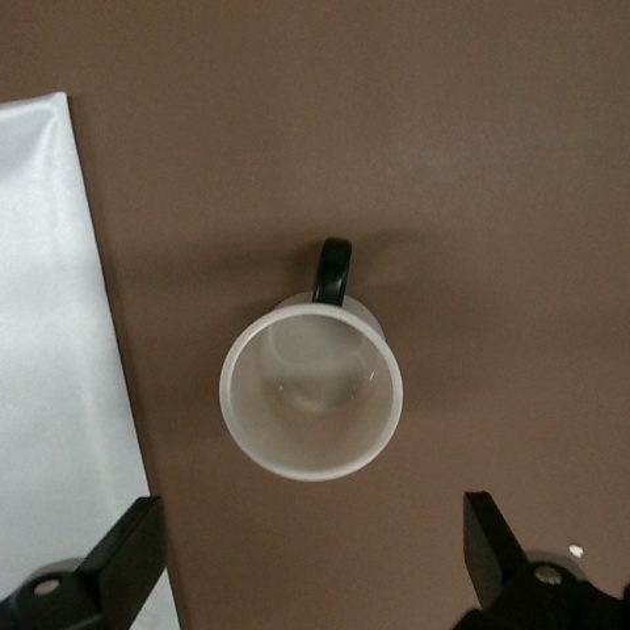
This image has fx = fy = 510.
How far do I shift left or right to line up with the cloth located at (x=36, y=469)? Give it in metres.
left by 0.217 metres

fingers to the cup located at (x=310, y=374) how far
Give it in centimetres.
18.8 centimetres

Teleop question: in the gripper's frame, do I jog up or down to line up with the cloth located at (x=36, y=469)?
down

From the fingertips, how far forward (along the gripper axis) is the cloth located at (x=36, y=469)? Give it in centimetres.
19.9 centimetres

